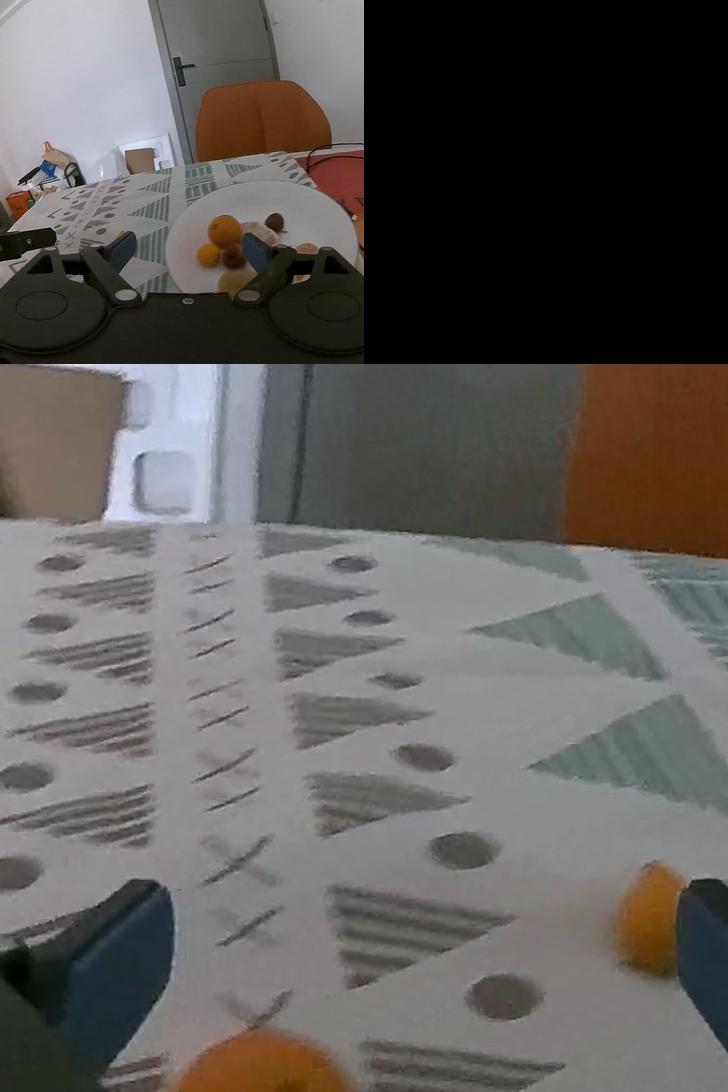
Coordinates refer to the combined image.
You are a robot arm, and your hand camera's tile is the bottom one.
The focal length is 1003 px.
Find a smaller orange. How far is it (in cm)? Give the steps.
Position in the image: (645, 919)
Endpoints: (641, 973), (655, 863)
Size in pixels = sqrt((655 - 641)**2 + (973 - 863)**2) = 111 px
Real size ~ 3.1 cm
Depth = focal length * real size / size in pixels = 1003 * 3.1 / 111 = 28.0 cm
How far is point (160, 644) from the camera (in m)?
0.36
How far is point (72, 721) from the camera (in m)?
0.31
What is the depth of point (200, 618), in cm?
38.4
